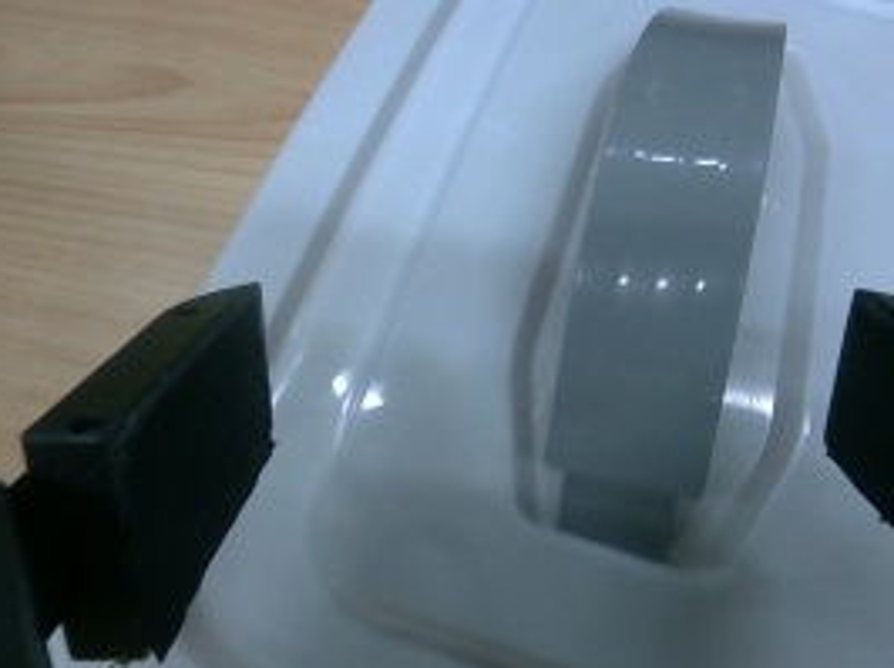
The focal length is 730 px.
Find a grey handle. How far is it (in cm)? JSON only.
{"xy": [663, 266], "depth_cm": 10.7}
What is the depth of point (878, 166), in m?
0.17
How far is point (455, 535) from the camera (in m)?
0.13
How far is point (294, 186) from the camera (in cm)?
15.8
